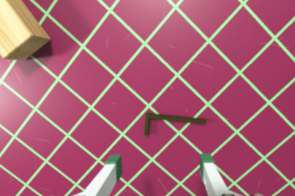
**what's the forward distance to the block from the fingertips along the approach axis**
Along the tool axis, the block sits beyond the tool tip by 6.8 cm.

**Quick one: lateral offset from the jaws to the hex key?**
The sideways correction needed to align the end effector with the hex key is 0.6 cm to the right.

**Q: in the gripper's own frame, how should the end effector translate to align with the block?**
Getting the TCP in line with the block takes 16.7 cm to the left and 12.8 cm up.

**The hex key is how far from the camera?**
The distance between the lens and the hex key is 23.7 cm.

